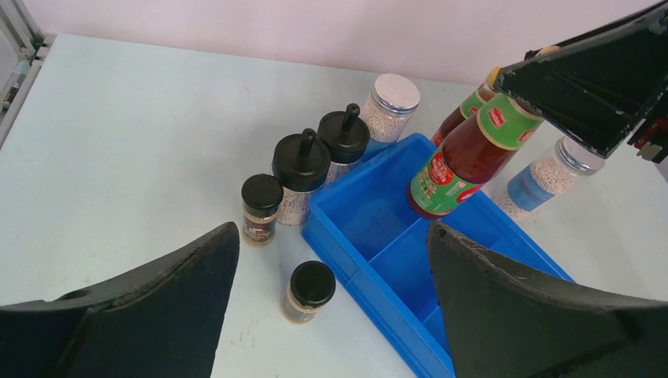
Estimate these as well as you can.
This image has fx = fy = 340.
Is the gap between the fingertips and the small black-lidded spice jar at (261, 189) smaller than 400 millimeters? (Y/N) Y
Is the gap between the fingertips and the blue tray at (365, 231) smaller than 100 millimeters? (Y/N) N
